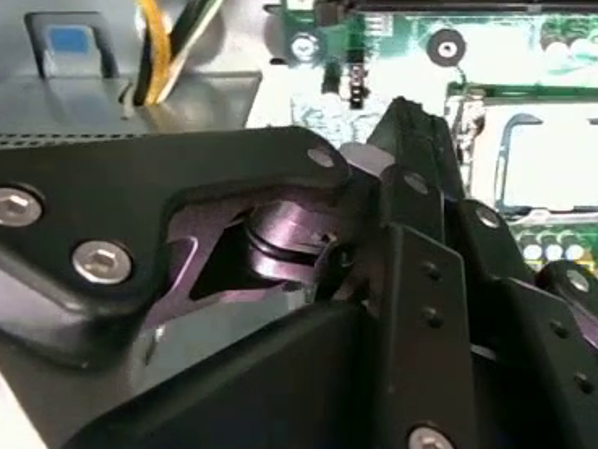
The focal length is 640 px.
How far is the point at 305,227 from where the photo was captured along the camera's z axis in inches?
4.43

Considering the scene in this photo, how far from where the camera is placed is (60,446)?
0.065m

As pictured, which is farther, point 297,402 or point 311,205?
point 311,205

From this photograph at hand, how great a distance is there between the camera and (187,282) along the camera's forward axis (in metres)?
0.102

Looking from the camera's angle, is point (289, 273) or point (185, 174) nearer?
point (185, 174)

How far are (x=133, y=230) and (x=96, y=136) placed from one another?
0.111 meters

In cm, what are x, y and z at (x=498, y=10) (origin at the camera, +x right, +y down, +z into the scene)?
(5.7, -6.1, 17.6)

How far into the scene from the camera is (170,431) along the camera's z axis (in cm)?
6.4

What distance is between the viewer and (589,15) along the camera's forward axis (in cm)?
17.7

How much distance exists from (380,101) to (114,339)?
0.480ft

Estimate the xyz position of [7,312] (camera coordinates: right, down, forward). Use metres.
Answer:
(-0.030, 0.009, 0.071)

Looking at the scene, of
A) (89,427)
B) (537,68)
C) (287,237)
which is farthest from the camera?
(537,68)

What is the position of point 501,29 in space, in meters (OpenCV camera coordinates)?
(0.060, -0.058, 0.183)

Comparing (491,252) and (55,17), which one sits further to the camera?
(55,17)

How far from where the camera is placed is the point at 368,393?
0.233 ft

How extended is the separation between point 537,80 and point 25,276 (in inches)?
6.58

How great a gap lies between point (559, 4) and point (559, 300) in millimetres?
108

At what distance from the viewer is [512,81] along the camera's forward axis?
7.58 inches

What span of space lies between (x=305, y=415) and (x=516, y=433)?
0.029 m

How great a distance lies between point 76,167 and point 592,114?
16.2 cm

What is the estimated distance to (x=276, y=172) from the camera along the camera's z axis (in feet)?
0.339

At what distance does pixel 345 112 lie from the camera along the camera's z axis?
205 millimetres

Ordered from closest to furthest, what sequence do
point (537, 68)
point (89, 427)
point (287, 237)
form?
point (89, 427) < point (287, 237) < point (537, 68)
